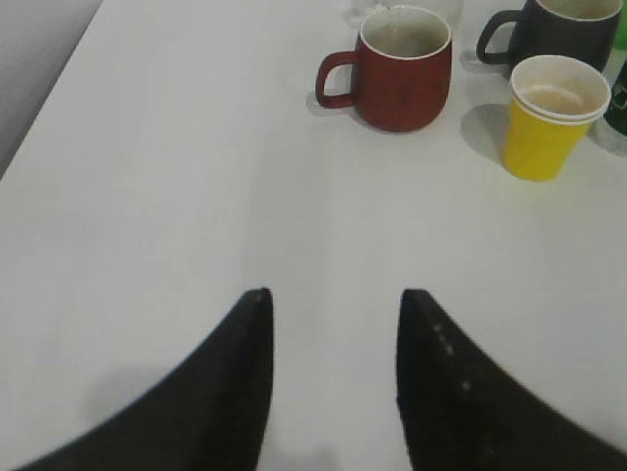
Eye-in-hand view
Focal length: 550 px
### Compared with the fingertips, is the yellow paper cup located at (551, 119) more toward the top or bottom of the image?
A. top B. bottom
A. top

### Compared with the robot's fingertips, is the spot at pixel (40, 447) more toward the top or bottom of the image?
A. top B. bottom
B. bottom

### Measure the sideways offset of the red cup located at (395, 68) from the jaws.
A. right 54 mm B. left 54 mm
A. right 54 mm

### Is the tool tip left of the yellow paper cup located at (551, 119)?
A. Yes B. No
A. Yes

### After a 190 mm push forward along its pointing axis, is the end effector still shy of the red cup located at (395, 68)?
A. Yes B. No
A. Yes

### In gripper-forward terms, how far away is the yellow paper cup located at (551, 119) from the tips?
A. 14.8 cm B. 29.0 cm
B. 29.0 cm

